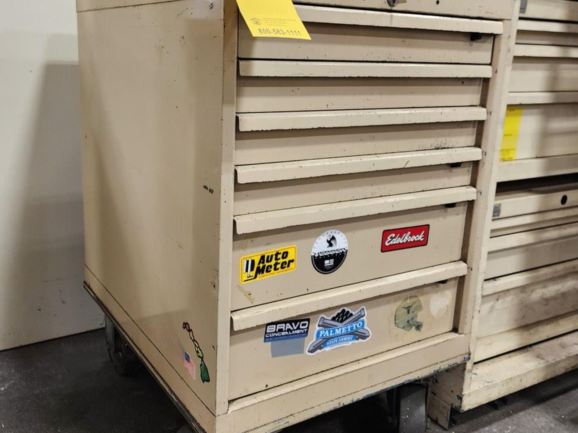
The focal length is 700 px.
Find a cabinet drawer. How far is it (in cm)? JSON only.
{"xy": [370, 44], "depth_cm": 105.2}
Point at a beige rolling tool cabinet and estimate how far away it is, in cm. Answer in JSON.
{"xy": [283, 200], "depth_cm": 103.0}
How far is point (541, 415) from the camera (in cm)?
150.3
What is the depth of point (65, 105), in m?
1.661
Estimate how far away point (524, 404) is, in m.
1.544
